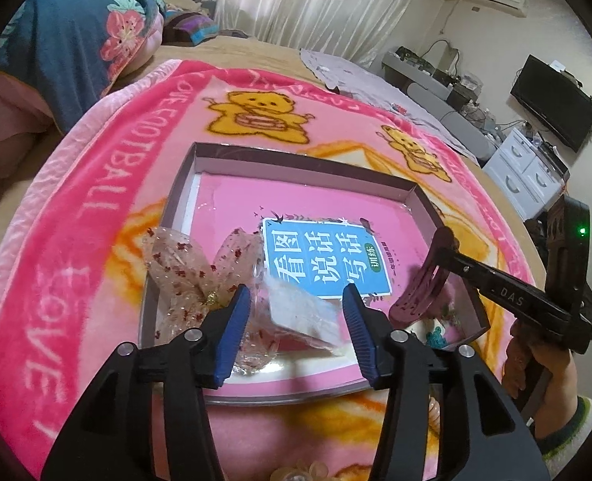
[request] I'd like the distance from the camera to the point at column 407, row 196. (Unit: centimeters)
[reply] 32.2 cm.
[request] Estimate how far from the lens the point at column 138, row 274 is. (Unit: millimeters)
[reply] 157 mm.
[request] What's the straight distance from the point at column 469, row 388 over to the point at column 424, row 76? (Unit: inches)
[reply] 103.1 in.
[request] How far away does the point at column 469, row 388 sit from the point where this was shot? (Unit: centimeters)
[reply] 4.6 cm.
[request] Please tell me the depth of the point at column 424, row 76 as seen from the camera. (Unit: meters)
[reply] 1.665 m.
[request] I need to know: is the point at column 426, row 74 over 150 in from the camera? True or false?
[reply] False.
